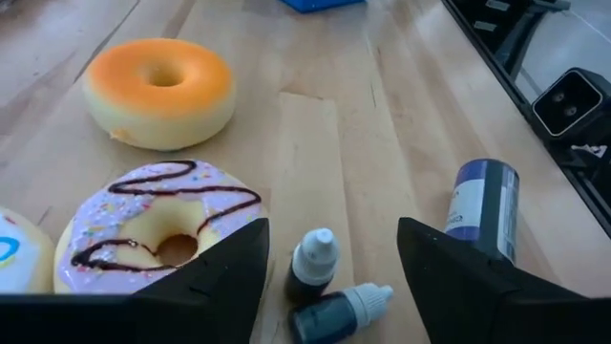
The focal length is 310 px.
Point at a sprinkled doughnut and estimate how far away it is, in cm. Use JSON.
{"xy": [175, 197], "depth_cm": 12.8}
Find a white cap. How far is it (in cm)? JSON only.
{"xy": [368, 296], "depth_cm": 13.2}
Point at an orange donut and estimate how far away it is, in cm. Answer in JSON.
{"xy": [164, 89], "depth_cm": 16.8}
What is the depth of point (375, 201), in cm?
18.6
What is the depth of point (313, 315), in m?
0.121
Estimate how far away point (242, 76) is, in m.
0.236
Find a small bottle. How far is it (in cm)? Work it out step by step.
Location: (317, 249)
Endpoints: (291, 260), (333, 272)
Span in pixels = sqrt((333 - 291)**2 + (272 - 260)**2) = 44 px
True span ~ 1.7 cm
Depth = focal length * true span / span in pixels = 310 * 1.7 / 44 = 12.0 cm
